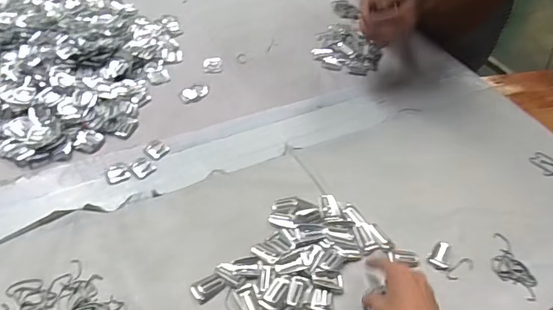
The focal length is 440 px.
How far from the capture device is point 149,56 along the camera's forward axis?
83.1 cm

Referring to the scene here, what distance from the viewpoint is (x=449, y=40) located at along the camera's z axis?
0.923 meters

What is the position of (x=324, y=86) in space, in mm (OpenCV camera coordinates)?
(91, -129, 837)

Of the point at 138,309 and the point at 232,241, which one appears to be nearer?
the point at 138,309

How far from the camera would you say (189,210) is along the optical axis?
2.041 ft

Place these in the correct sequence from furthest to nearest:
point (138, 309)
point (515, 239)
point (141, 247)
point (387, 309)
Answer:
point (515, 239) → point (141, 247) → point (138, 309) → point (387, 309)

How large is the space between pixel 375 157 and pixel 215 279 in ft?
1.115

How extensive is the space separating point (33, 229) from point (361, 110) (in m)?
0.554

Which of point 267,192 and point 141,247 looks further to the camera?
point 267,192

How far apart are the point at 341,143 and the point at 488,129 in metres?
0.274

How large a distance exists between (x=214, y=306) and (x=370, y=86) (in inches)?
20.58

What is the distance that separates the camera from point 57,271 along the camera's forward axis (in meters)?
0.539

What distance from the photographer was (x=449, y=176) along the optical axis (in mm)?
717

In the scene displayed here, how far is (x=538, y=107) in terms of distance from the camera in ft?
3.658

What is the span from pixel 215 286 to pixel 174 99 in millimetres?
364

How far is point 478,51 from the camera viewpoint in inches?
39.60

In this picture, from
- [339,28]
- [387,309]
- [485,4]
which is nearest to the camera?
[387,309]

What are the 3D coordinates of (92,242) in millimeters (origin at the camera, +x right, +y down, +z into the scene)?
(-237, 113, 569)

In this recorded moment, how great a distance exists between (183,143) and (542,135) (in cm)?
63.4

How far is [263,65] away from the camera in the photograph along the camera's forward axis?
0.856 metres

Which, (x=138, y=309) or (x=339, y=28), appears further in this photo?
(x=339, y=28)

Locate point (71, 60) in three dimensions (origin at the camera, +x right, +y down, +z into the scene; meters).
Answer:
(-0.347, -0.160, 0.749)

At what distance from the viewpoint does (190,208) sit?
0.624 meters
